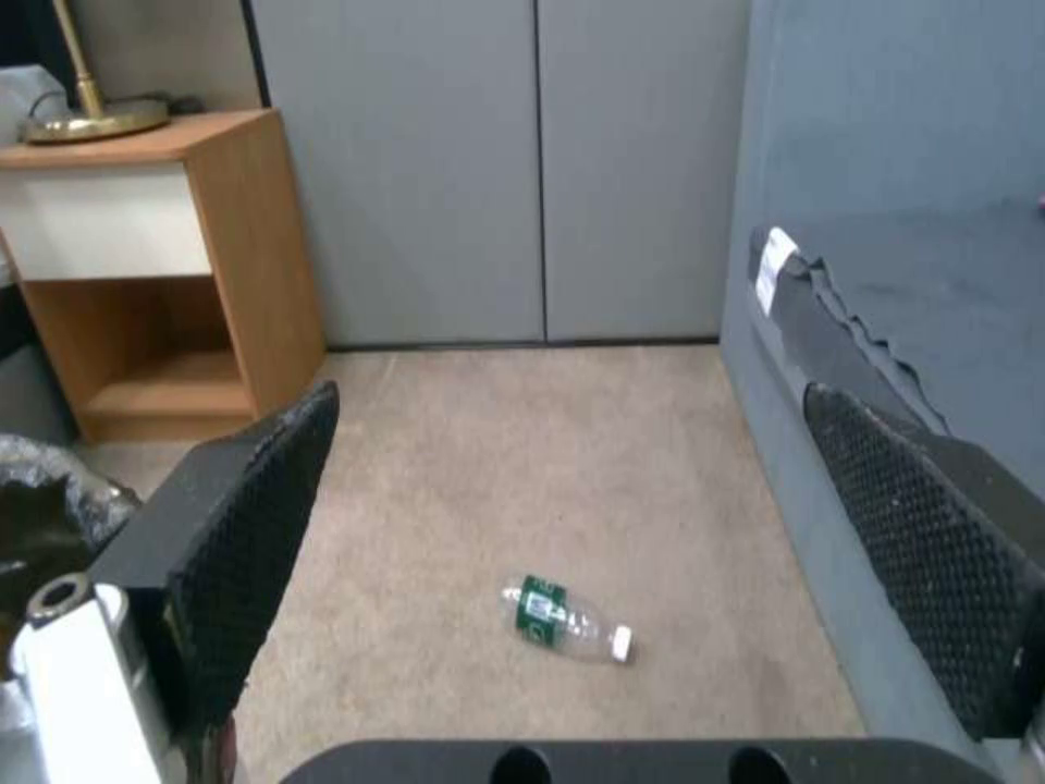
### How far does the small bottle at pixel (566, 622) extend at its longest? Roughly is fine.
21 cm

